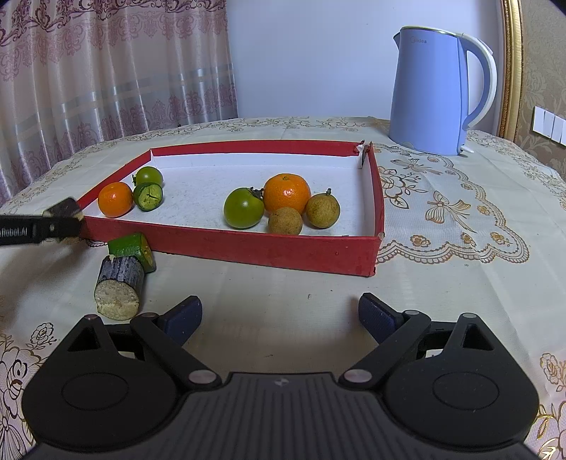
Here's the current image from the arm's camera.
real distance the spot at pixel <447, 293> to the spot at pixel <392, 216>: 10 centimetres
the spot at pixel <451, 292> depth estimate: 15 centimetres
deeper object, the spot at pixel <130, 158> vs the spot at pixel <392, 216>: The spot at pixel <130, 158>
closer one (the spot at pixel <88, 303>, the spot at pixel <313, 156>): The spot at pixel <88, 303>
